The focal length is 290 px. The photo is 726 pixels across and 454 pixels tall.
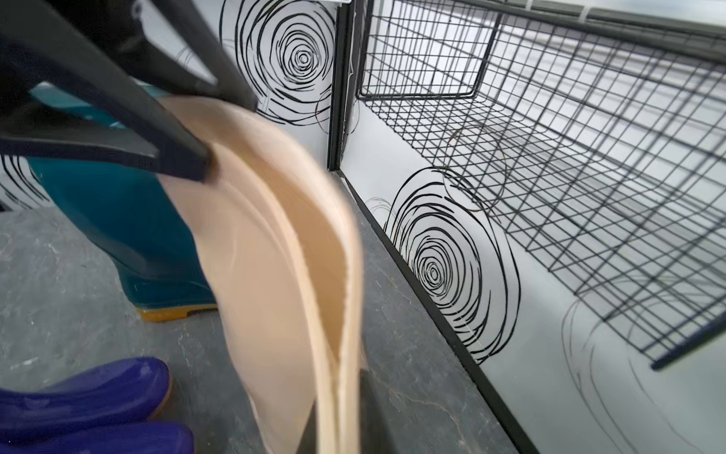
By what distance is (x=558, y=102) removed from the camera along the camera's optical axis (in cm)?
29.7

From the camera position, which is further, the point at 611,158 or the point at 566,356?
the point at 566,356

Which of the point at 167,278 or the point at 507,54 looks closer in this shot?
the point at 507,54

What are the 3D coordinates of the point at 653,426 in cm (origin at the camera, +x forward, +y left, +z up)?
(28.4, -26.4, -17.0)

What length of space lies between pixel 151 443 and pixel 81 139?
12.18 inches

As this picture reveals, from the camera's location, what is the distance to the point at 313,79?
26.53 inches

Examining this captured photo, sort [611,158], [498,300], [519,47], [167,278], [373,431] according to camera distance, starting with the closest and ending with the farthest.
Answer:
[373,431]
[611,158]
[519,47]
[167,278]
[498,300]

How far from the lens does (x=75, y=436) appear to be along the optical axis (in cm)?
25.3

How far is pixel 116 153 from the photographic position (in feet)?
0.302

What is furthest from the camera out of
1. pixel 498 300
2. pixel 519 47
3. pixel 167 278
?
pixel 498 300

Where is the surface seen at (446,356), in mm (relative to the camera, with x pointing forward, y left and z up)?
(437, -122, -178)

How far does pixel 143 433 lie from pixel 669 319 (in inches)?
19.39

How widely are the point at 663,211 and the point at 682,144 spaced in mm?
52

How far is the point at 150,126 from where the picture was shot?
0.083m

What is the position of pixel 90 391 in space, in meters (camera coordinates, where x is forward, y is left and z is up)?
(0.281, 0.283, -0.159)

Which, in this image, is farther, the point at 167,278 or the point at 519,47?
the point at 167,278

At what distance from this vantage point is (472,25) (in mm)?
379

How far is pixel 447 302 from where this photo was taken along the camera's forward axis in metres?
0.509

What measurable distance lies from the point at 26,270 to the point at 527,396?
2.496ft

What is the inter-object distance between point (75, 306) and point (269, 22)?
576 mm

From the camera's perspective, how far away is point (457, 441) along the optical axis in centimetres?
35.9

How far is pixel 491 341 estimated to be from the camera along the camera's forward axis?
43.9cm

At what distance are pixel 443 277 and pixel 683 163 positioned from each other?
0.324 metres
